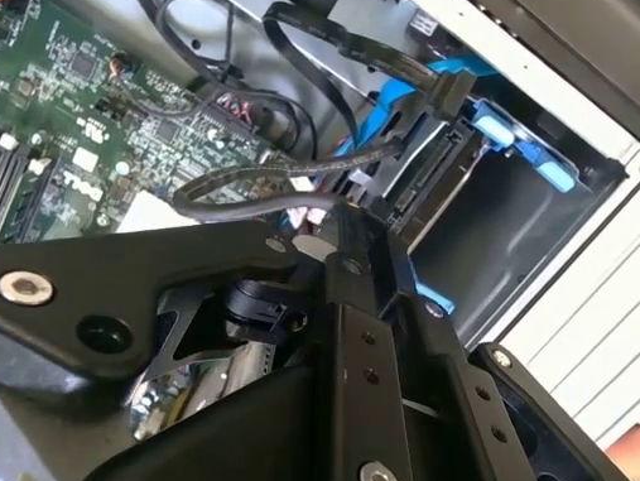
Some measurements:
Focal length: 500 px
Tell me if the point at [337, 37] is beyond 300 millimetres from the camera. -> no
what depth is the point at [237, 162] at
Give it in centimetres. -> 33.1 centimetres
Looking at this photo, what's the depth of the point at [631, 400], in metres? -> 0.421 metres
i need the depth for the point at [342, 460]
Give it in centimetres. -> 6.5 centimetres
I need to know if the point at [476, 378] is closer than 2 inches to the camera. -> no
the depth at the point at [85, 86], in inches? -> 12.4 inches
